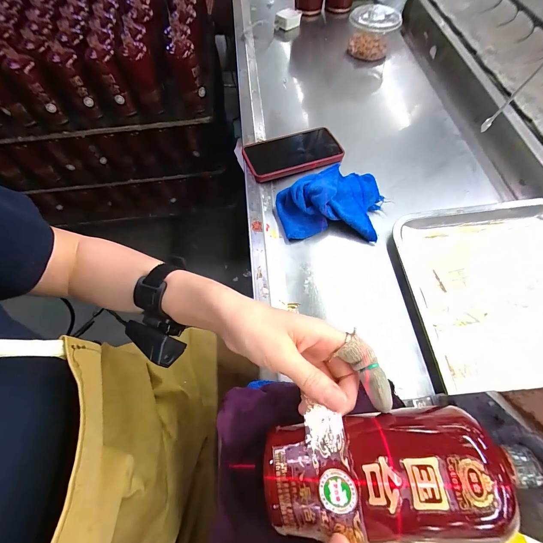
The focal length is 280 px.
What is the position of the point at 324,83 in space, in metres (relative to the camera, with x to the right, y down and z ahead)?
(0.147, -0.525, 0.782)

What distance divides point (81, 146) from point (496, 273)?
119.3 cm

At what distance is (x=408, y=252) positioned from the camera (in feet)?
1.297

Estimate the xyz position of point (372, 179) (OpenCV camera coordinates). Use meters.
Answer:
(0.156, -0.141, 0.430)

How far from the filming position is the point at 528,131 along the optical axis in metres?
0.498

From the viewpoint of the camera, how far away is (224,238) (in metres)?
1.338

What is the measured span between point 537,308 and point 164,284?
18.12 inches

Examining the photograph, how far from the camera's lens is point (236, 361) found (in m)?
0.475

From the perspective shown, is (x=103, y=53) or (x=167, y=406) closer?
(x=167, y=406)

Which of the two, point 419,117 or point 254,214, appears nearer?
point 254,214

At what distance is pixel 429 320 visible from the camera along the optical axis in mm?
360

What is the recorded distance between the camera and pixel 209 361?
46.3 centimetres

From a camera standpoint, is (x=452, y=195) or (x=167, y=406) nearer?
(x=167, y=406)

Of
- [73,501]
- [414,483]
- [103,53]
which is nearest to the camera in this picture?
[73,501]

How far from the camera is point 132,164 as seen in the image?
101.3 cm

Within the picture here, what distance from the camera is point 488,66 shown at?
605mm

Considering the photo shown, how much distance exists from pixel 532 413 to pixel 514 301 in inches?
8.21

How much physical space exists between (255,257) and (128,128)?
755mm

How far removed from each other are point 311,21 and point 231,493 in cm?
109.7

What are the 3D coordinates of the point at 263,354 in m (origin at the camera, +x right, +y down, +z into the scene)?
(-0.006, 0.066, 0.223)

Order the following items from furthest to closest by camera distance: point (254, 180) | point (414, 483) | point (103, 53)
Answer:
1. point (103, 53)
2. point (254, 180)
3. point (414, 483)

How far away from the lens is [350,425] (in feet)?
0.735

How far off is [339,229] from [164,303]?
275mm
